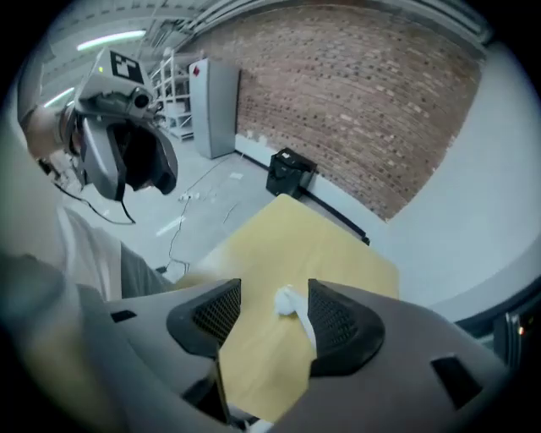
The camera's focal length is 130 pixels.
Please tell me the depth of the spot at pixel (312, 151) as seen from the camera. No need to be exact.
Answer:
146 centimetres
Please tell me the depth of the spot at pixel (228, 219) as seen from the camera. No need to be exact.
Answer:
132 centimetres
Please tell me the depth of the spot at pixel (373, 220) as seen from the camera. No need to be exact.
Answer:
135 centimetres
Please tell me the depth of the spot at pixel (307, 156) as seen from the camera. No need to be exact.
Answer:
154 centimetres
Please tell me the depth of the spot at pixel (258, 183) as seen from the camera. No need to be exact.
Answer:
176 centimetres
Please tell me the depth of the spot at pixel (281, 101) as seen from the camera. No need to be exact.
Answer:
130 centimetres
